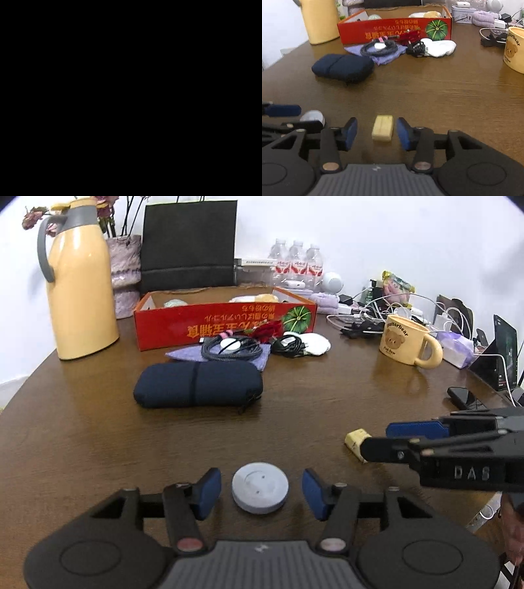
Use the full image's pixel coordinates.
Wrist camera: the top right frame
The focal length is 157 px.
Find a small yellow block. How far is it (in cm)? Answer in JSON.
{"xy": [382, 127], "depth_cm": 18.0}
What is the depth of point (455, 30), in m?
0.465
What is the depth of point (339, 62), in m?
0.307
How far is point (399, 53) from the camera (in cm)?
35.2
